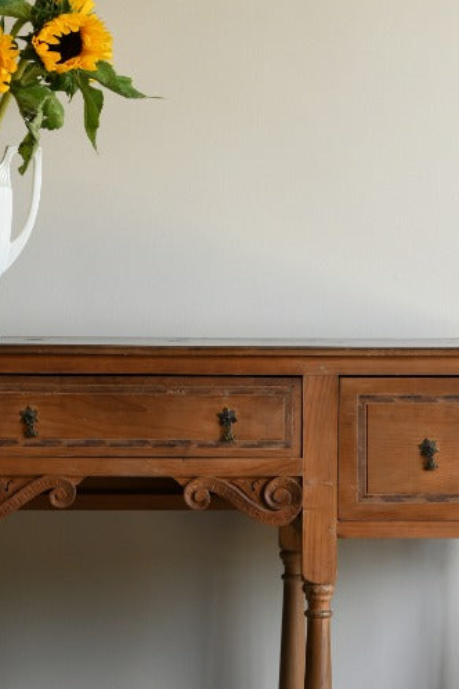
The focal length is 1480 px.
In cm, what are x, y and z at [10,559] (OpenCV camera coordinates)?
(-42, 41, 281)

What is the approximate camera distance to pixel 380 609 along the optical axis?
2844 mm

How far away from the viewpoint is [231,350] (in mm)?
2298

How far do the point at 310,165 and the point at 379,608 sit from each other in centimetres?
85

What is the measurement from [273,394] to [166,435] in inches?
7.1

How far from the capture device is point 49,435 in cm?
231

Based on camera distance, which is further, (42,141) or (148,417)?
(42,141)

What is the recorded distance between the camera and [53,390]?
2311 mm

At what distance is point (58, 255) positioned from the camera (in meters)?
2.79

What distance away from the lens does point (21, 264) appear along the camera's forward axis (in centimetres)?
279

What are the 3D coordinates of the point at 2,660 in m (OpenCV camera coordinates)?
(-0.43, 0.60, 2.80)

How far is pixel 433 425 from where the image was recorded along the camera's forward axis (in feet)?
7.76

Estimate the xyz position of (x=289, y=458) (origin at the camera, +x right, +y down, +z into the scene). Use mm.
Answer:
(94, 180, 2351)

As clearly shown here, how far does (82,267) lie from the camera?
2795 mm

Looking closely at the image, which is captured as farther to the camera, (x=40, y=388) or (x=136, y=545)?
(x=136, y=545)

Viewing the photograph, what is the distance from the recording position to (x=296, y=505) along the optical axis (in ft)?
7.76

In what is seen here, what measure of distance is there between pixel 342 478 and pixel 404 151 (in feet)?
2.48

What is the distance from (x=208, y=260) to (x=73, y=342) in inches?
18.5

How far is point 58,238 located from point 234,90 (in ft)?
1.43

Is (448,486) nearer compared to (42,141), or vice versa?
(448,486)

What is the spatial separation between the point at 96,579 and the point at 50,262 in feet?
2.00
